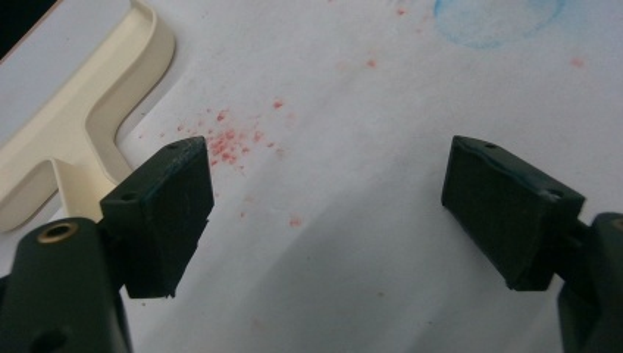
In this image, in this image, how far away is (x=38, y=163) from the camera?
170 mm

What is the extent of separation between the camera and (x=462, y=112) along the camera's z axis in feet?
0.371

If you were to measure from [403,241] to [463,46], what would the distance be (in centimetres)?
8.0

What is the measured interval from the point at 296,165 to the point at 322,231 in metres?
0.031

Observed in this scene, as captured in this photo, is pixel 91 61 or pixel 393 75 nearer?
pixel 393 75

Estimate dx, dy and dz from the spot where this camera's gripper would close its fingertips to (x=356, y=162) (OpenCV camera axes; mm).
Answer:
(12, -1, 14)

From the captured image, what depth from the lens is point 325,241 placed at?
0.372ft

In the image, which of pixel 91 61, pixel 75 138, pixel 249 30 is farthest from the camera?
pixel 91 61

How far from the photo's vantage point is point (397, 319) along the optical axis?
0.095m

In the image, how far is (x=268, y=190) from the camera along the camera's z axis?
132mm

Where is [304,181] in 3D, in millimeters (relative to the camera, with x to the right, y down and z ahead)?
(-3, 2, 127)

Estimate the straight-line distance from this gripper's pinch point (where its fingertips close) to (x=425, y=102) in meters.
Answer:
0.047

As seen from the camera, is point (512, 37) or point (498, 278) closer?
point (498, 278)

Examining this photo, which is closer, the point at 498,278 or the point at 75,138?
the point at 498,278

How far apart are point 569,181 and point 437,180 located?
0.119ft

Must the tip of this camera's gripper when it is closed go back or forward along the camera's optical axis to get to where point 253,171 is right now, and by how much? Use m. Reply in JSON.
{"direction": "forward", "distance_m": 0.031}

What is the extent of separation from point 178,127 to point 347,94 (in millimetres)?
94

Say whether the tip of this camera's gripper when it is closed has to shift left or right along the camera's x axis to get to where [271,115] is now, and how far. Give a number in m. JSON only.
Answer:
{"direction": "left", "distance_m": 0.023}

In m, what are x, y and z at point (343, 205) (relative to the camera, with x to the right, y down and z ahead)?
(0.011, 0.010, 0.117)

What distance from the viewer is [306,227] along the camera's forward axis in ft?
0.389

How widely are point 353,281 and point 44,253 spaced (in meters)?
0.081

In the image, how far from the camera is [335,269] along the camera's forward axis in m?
0.108

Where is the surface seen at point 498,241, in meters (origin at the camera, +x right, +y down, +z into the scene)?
(0.044, 0.015, 0.075)

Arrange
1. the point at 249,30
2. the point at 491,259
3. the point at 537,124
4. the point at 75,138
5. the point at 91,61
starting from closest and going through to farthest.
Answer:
1. the point at 491,259
2. the point at 537,124
3. the point at 249,30
4. the point at 75,138
5. the point at 91,61

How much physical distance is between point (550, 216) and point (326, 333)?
71 mm

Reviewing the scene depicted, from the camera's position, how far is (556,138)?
0.322 ft

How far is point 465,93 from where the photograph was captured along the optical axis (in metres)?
0.116
